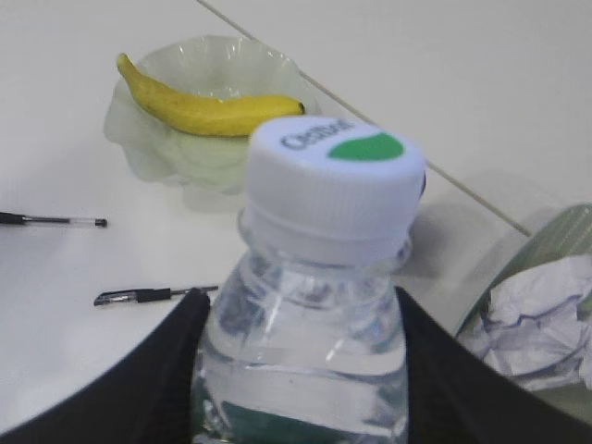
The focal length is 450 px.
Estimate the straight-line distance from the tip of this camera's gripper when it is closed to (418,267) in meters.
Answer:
0.344

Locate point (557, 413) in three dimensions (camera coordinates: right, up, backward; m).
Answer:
(0.038, -0.030, -0.066)

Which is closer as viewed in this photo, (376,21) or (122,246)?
(122,246)

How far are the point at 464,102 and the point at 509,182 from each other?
124 millimetres

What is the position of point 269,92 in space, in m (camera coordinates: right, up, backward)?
(-0.034, 0.134, -0.543)

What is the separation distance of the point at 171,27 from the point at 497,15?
0.464 m

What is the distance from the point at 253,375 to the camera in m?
0.089

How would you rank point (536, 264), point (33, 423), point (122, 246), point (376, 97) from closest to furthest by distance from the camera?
point (33, 423), point (536, 264), point (122, 246), point (376, 97)

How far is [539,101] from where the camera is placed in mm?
560

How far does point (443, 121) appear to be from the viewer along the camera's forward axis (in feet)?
1.796

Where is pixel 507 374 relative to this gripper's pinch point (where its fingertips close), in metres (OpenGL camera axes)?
(0.164, -0.107, -0.235)

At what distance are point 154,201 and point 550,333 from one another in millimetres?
386

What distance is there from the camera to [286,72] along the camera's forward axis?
0.527 m

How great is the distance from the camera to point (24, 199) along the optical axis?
0.491m

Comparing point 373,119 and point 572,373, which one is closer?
point 572,373

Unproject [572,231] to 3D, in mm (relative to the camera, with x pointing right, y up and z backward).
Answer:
(237, -24, -395)

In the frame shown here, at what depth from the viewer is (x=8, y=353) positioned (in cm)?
40.2

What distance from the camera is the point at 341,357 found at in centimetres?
9.0

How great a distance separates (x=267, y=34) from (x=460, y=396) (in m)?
0.634

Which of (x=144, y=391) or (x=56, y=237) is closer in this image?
(x=144, y=391)

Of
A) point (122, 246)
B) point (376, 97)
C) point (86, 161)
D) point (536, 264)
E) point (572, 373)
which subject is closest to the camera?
point (572, 373)

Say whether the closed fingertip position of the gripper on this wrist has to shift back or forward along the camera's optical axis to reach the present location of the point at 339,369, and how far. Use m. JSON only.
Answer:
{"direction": "back", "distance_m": 0.032}

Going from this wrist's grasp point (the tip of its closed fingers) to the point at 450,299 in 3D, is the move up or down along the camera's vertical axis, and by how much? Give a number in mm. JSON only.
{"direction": "down", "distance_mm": 63}

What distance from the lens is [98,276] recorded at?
0.441 m

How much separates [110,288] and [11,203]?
0.161 m

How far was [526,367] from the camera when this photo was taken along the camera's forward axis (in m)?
0.346

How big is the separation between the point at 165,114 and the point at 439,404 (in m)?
0.488
